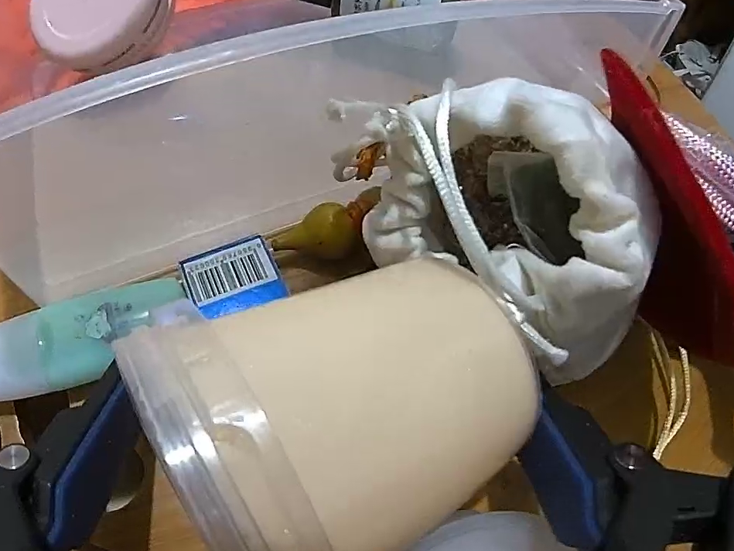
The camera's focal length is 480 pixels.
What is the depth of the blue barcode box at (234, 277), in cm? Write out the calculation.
True size ≈ 2.8 cm
Endpoints: (185, 295), (276, 263)
Size in pixels = √((276 − 185)² + (295 − 263)²) = 96 px
Depth = focal length × true size / size in pixels = 480 × 2.8 / 96 = 14.0 cm
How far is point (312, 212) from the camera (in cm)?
14.1
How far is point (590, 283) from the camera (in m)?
0.078
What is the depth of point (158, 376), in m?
0.062
